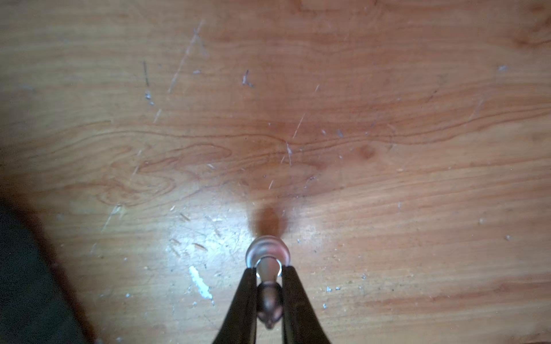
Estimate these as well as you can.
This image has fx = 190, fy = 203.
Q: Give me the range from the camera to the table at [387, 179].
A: Around 4.8 inches.
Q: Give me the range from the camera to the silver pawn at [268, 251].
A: Around 4.0 inches.
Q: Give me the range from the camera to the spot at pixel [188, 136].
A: Around 4.3 inches.
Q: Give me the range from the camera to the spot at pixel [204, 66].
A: Around 3.9 inches.
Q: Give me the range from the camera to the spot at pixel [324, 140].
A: Around 4.4 inches.
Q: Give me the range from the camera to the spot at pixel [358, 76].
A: Around 4.1 inches.
